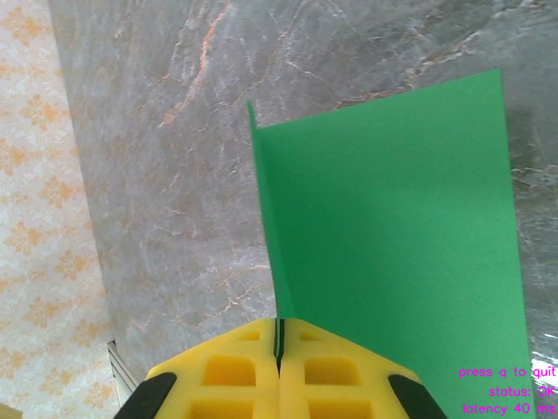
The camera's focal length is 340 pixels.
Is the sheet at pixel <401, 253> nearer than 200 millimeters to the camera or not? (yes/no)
yes
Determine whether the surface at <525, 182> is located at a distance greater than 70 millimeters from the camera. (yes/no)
yes
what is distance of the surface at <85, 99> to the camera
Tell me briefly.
Approximately 479 millimeters.
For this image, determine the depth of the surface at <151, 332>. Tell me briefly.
Looks like 451 millimeters.
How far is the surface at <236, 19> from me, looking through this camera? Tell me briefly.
201 millimeters from the camera.
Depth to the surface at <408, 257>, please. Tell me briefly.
Somewhere near 113 millimeters.
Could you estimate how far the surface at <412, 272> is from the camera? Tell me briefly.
113 millimeters or so.
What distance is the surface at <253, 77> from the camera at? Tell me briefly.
Its depth is about 199 millimeters.
